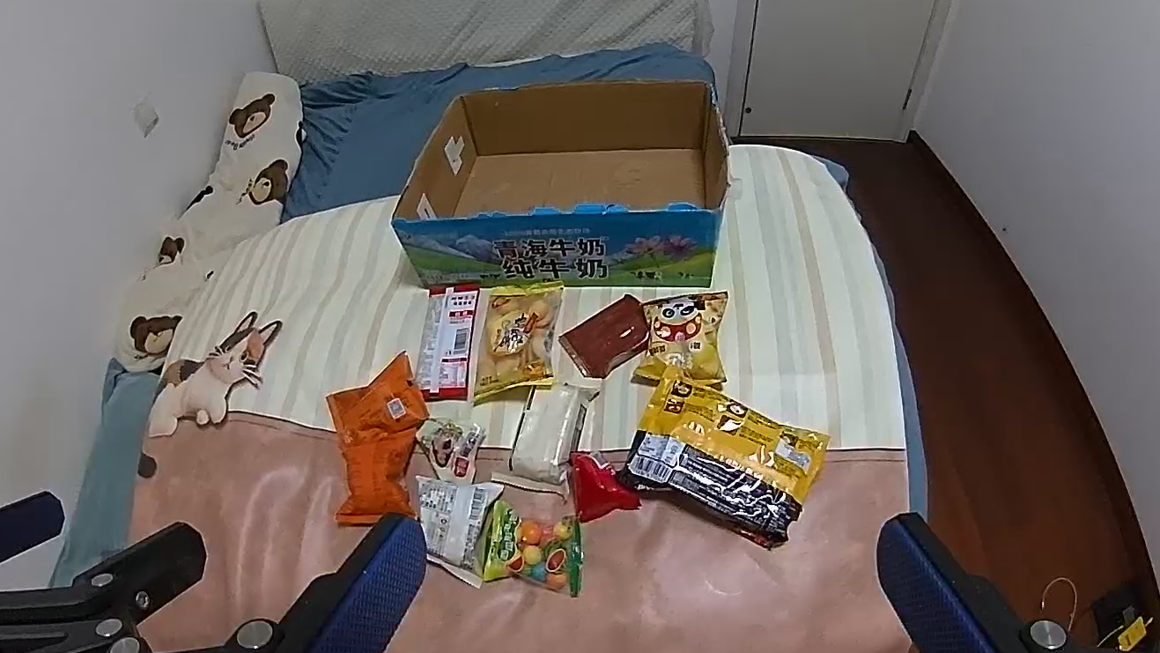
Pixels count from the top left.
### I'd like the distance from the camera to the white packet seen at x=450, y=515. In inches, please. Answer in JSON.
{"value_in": 16.9}

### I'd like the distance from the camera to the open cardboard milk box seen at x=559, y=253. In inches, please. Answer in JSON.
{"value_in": 20.3}

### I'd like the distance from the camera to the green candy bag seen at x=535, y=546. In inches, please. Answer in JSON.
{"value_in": 16.8}

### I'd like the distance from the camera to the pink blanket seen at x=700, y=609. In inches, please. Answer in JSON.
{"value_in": 16.1}

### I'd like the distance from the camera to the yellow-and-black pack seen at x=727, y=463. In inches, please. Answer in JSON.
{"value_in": 17.1}

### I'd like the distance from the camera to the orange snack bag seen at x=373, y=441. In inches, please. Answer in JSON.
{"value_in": 18.2}

